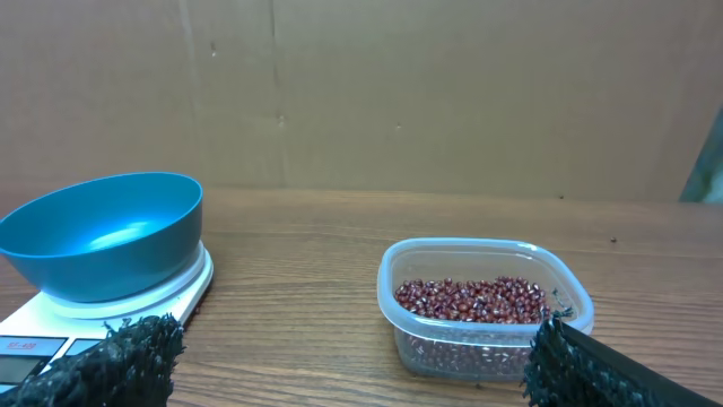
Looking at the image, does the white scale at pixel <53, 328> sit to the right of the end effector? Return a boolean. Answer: false
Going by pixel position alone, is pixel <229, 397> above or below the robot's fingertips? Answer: below
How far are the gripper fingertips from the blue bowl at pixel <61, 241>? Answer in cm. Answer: 40 centimeters
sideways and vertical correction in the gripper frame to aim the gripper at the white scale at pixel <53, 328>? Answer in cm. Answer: 26 centimeters left; 16 centimeters down
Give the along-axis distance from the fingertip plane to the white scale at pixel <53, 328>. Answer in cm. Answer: 17 centimeters
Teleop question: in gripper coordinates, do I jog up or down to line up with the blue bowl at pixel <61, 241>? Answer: down
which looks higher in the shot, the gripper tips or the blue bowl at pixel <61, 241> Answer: the blue bowl at pixel <61, 241>
